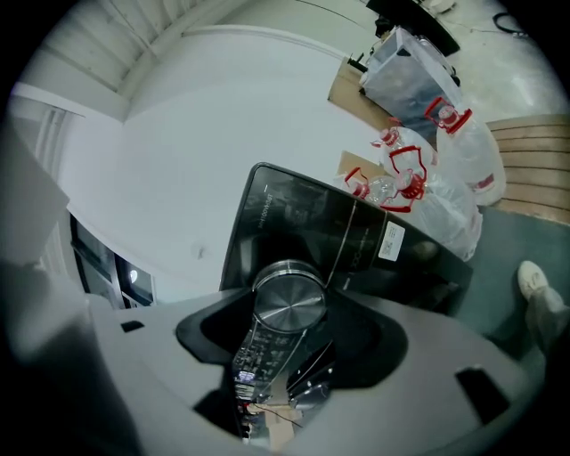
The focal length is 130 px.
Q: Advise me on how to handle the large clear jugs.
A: Lift each one by its red handle and keep it upright in case there is liquid inside.
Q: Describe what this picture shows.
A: A fisheye view of a room shows a dark, glossy appliance with a round silver knob between the gripper's parts, with clear plastic jugs with red handles, a plastic bin and a person's shoe nearby.
Q: Determine whether the spot at (225, 239) is positioned at a distance of less than 55 inches from the camera.
A: yes
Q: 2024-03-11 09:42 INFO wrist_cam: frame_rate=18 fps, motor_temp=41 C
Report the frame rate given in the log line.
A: 18 fps
Q: Find the distance between the dial at (288, 301) and the camera.
A: 3.7 inches
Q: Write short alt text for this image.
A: Wrist-camera view of a round metallic knob on a black appliance in a white-walled room.
